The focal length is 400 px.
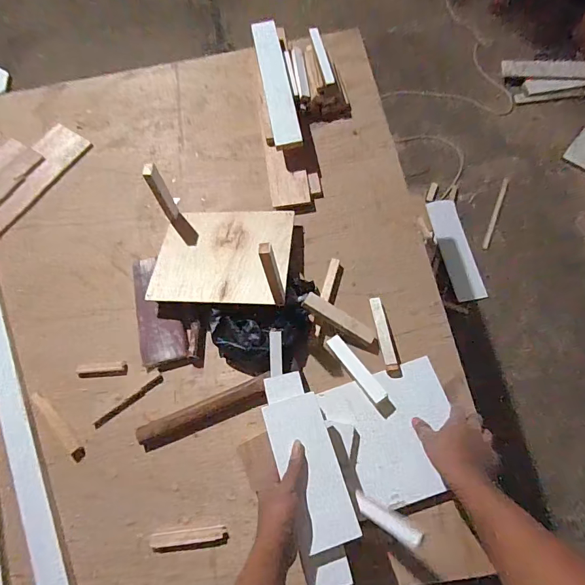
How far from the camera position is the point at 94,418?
2.389 feet

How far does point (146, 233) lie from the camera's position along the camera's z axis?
86.2cm

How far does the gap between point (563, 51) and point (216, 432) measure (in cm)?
196.2

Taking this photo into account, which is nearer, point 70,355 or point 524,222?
point 70,355

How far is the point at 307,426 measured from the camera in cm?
58.9

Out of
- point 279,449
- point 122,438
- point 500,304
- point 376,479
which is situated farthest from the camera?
point 500,304

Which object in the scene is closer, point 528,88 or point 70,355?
point 70,355

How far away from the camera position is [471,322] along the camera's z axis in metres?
1.43

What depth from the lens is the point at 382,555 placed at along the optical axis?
24.70 inches

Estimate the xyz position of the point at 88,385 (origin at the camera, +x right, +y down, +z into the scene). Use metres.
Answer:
(-0.381, 0.172, 0.745)

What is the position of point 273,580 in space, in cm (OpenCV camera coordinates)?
(-2.1, 32.3, 44.8)

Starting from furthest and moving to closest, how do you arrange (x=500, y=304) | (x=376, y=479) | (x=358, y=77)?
(x=500, y=304), (x=358, y=77), (x=376, y=479)

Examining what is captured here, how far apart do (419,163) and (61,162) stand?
1.29m

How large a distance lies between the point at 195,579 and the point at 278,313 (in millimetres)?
449

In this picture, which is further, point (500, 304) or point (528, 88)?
point (528, 88)

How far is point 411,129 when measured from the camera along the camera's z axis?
5.492 feet

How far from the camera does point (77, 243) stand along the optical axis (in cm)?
85.5

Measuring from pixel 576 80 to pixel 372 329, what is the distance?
162.6 centimetres

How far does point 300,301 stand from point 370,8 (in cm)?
168.1

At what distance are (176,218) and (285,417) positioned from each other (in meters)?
0.47

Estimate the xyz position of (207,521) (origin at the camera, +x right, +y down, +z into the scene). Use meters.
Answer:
(-0.141, 0.379, 0.664)

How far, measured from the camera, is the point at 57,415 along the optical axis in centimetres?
73.1

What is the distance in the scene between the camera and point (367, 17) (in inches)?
69.99
